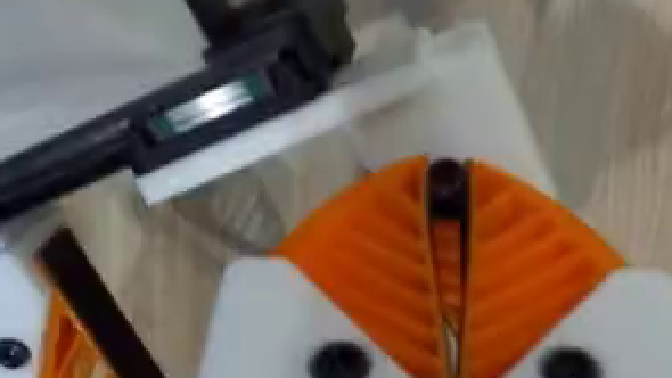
How far do you reckon the surface at (563, 124) is from the surface at (440, 217)? 212 mm.
camera to the surface at (440, 217) distance pls 184 mm.
What is the distance between the surface at (593, 128) and the surface at (415, 185), measured point to point? 216 mm.
What distance separates the surface at (563, 124) from the camera? 376 mm.
